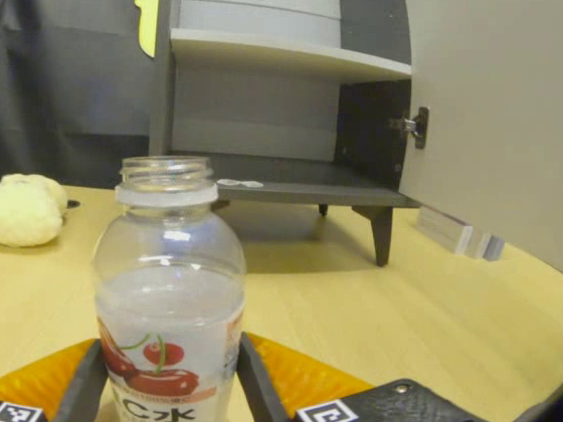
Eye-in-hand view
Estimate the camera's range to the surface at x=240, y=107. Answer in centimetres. About 60.8 centimetres
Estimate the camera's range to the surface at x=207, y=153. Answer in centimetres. About 59.7 centimetres
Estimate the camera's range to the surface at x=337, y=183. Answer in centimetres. About 49.3 centimetres
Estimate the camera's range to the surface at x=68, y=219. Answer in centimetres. About 49.2 centimetres
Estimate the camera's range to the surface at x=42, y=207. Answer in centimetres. About 36.3 centimetres
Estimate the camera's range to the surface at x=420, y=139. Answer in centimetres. About 41.8 centimetres
